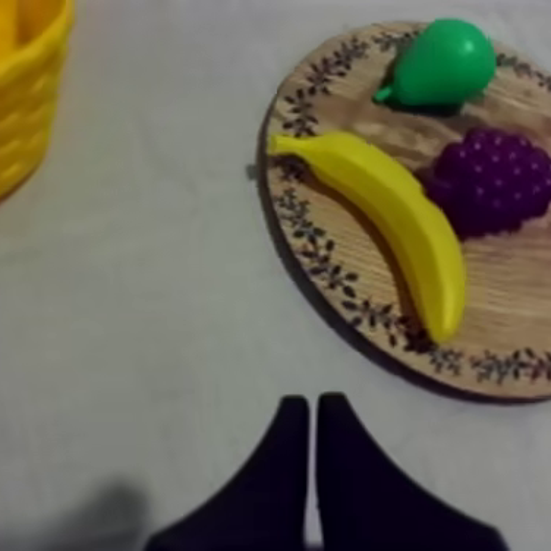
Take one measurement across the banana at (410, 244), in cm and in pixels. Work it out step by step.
True size: about 13.7 cm
Endpoints: (316, 136), (464, 305)
Apparent size = sqrt((464 - 316)^2 + (305 - 136)^2) = 225 px
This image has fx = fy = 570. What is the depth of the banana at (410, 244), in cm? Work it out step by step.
Depth = focal length * true size / apparent size = 570 * 13.7 / 225 = 34.7 cm
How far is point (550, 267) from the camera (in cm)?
38.5
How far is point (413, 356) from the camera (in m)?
0.33
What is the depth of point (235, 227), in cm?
34.9
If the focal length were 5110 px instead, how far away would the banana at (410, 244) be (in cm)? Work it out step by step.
Depth = focal length * true size / apparent size = 5110 * 13.7 / 225 = 311.1 cm
